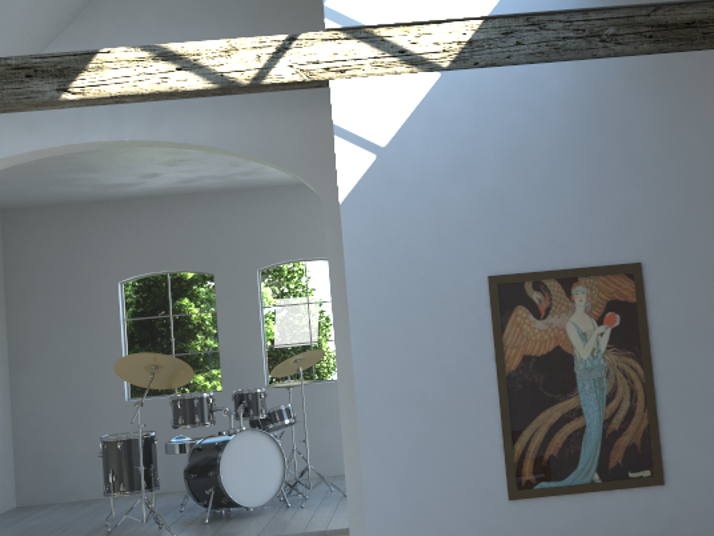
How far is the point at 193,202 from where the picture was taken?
12.2 m

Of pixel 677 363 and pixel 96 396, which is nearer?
pixel 677 363

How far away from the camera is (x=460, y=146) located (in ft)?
18.4

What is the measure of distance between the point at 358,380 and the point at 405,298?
1.45 ft

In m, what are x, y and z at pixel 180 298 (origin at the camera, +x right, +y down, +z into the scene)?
(-1.78, 0.30, 12.25)

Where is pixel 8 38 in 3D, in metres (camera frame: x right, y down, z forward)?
(-1.88, -1.25, 6.58)

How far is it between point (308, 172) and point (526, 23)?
71.1 inches

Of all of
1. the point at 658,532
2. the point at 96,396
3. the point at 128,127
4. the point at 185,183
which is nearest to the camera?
the point at 658,532

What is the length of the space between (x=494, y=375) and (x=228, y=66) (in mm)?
1947

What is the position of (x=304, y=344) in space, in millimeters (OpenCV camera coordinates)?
(-525, 773, 12159)

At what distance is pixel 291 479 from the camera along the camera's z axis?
1199cm

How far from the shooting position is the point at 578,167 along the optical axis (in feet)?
18.3

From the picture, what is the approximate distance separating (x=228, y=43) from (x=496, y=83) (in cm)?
130

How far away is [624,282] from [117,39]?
11.0 ft

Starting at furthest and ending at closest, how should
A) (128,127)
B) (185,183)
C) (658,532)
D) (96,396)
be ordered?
(96,396) > (185,183) > (128,127) > (658,532)

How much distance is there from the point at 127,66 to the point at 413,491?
2427 millimetres

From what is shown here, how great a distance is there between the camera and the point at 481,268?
5582 mm

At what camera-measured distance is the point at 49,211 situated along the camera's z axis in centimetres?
1225

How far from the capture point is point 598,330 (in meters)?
5.54

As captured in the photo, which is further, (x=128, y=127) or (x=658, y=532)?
(x=128, y=127)

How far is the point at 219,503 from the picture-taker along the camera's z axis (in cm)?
979

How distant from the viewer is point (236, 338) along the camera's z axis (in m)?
12.1
